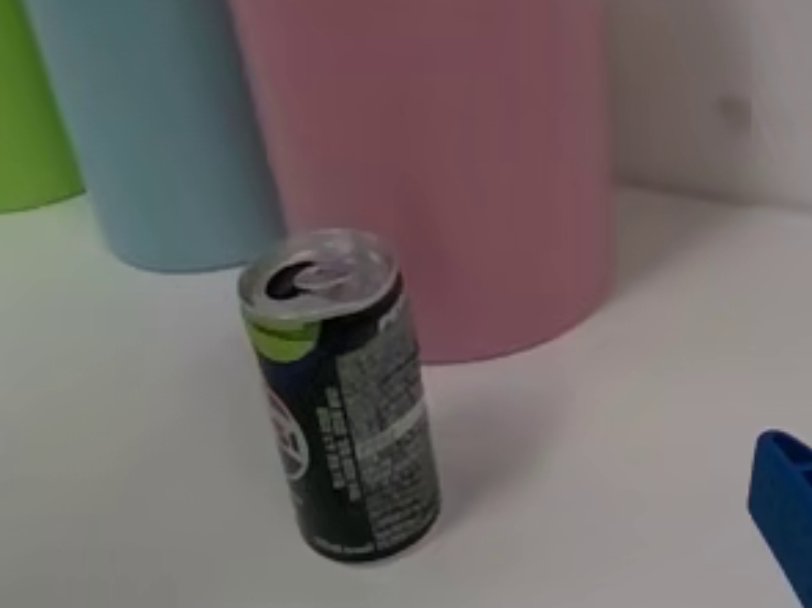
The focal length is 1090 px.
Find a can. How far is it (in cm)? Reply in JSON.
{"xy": [334, 342], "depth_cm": 32.8}
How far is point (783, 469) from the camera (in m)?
0.13
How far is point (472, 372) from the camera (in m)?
0.45
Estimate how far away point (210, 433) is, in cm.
44.7
